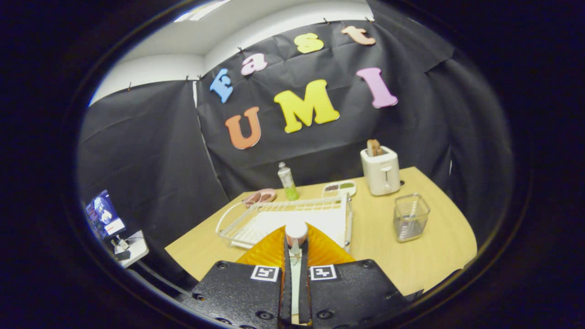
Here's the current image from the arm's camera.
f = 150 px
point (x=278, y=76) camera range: 28.9 in
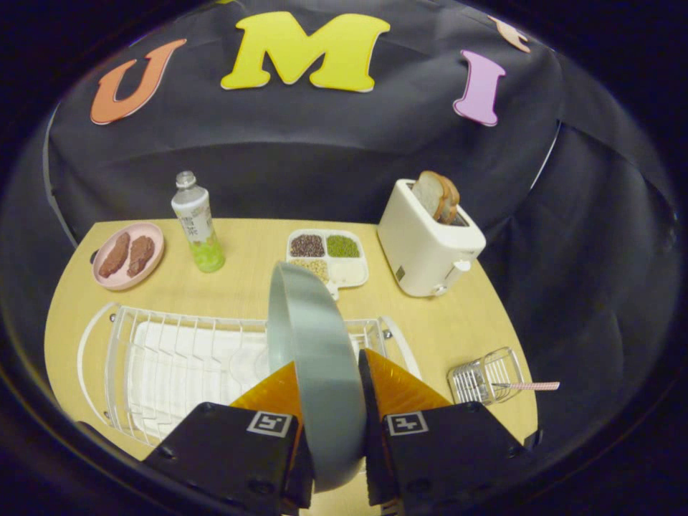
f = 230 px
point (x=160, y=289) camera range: 13.8 in
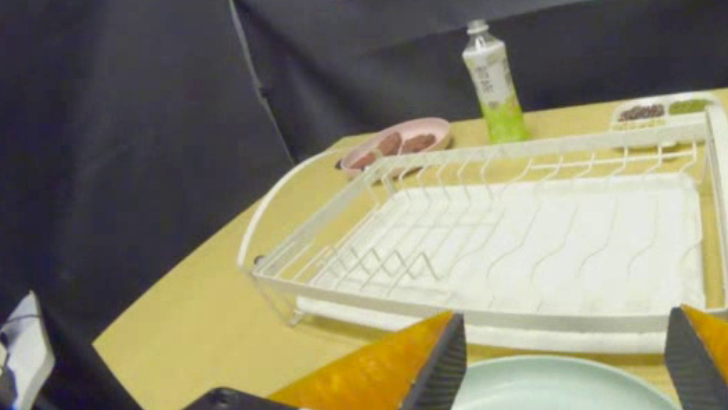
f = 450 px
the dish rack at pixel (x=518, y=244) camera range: 15.4 in
